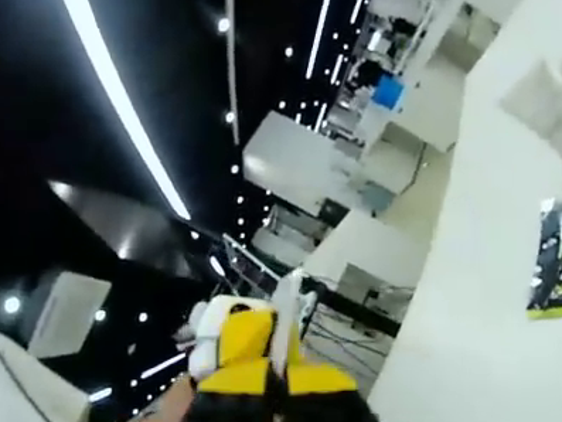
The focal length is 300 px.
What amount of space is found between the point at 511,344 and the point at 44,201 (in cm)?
273.2

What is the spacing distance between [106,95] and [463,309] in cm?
212.8

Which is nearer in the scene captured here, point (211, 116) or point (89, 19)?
point (89, 19)

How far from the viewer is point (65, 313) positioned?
2030 mm

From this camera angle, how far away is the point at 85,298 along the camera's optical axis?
2263mm

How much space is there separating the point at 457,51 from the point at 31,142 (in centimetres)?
380.1

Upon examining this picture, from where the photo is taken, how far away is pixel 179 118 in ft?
10.100

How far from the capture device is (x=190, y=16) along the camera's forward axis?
7.415 ft

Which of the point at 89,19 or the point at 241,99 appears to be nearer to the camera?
the point at 89,19

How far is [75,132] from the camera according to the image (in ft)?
6.204

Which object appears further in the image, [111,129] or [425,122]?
[425,122]

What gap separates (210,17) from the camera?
2.491 meters

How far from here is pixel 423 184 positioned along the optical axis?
118.38 inches

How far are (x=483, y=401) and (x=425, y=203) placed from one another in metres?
2.780

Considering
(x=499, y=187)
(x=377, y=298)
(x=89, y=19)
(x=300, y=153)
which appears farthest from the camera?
(x=300, y=153)

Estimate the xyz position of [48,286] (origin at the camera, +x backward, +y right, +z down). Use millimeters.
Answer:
(-1873, -1962, 607)

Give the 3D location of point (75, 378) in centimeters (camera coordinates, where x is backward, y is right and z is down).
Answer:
(-292.7, -291.2, 232.2)

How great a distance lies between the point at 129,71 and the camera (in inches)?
81.24

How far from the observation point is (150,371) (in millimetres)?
4512

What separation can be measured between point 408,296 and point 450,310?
5.700 feet

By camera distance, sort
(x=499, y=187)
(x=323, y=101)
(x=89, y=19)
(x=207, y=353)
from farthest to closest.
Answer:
(x=323, y=101) → (x=89, y=19) → (x=499, y=187) → (x=207, y=353)

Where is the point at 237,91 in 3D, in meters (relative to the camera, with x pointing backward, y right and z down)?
(-3.813, -0.595, -1.650)

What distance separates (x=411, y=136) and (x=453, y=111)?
1.366 meters
